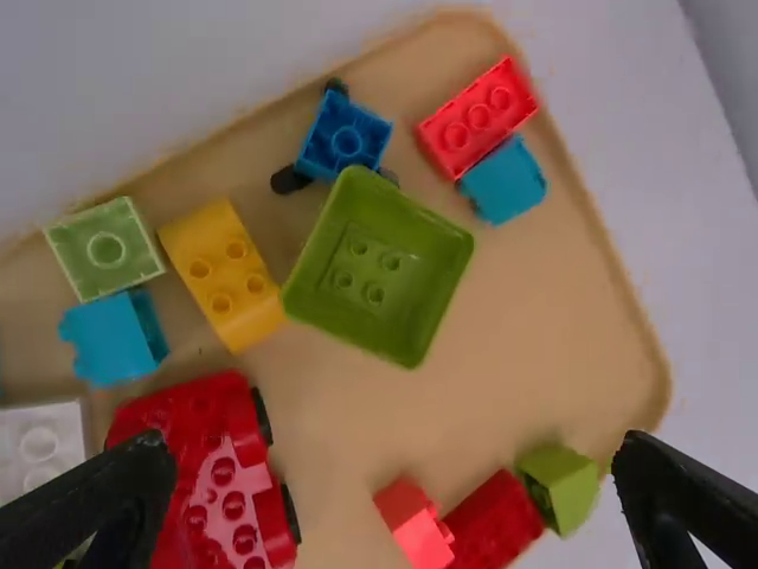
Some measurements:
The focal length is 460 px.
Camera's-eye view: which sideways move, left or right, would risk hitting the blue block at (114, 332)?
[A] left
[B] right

A

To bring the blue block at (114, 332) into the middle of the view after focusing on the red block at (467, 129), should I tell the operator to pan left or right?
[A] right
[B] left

B

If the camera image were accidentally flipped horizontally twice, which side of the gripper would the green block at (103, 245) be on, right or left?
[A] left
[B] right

A

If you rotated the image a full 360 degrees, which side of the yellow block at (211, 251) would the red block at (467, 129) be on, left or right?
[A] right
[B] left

A

